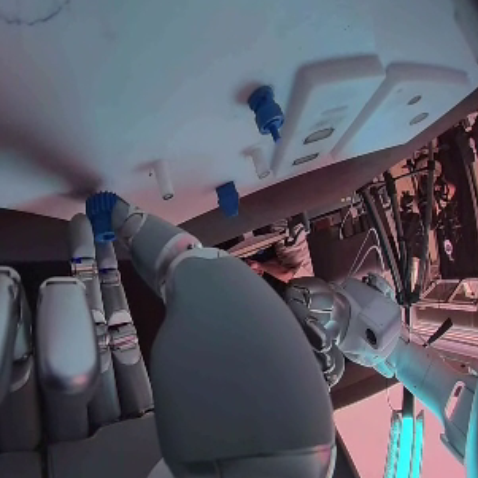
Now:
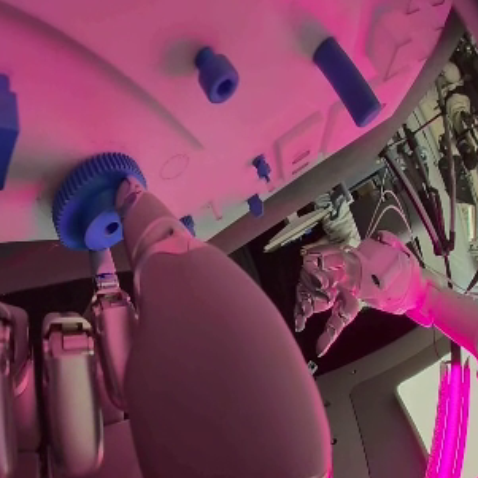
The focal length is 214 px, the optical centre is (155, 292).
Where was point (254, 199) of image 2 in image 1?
[228, 189]
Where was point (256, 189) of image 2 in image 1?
[234, 172]
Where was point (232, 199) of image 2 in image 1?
[195, 175]
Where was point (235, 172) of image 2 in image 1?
[214, 104]
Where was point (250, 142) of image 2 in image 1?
[266, 21]
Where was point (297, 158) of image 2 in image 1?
[313, 135]
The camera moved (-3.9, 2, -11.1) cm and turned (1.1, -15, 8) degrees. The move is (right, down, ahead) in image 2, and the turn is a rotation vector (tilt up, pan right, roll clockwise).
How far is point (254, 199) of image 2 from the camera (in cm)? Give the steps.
Same point in image 1: (228, 189)
Lens distortion: too large to triangulate
Estimated depth: about 27.1 cm
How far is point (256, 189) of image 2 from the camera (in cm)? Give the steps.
Same point in image 1: (234, 172)
Lens distortion: too large to triangulate
Estimated depth: about 25.5 cm
